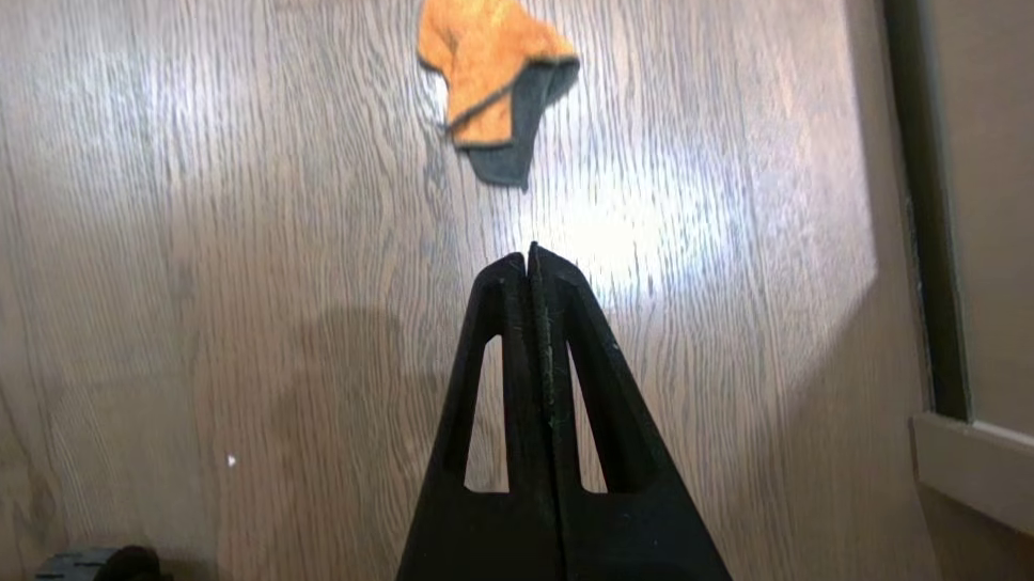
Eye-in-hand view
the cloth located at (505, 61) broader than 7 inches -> no
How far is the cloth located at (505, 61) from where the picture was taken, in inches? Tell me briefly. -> Seen from the camera, the cloth located at (505, 61) lies at a depth of 21.4 inches.
